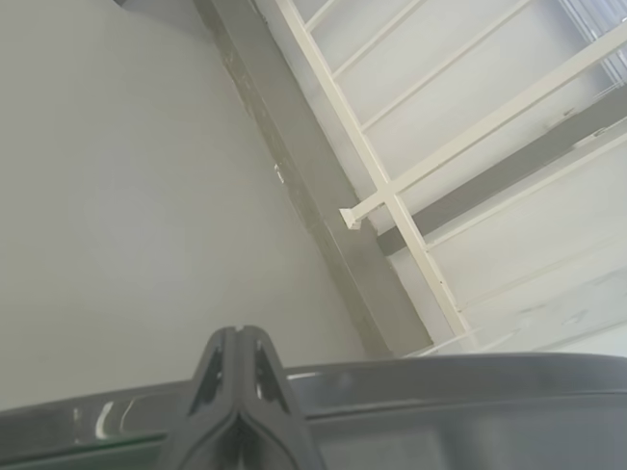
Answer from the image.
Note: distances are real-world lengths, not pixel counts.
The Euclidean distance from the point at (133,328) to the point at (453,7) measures 942 mm.
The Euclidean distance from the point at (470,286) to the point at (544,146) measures 332 mm.
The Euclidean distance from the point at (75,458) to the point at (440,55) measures 1147 mm.
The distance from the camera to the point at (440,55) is 1096 mm.
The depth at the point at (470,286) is 1119 mm.
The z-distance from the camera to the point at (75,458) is 89 mm.
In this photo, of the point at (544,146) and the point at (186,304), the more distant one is the point at (544,146).
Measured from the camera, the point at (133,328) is 752 mm away.
